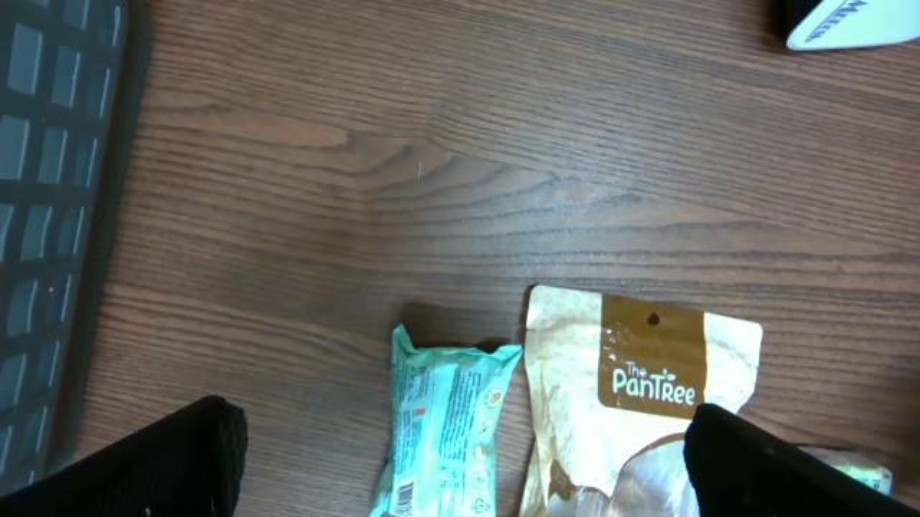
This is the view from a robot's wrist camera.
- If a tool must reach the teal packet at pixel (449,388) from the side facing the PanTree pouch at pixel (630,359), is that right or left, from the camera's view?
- Right
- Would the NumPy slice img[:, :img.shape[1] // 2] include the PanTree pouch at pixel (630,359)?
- No
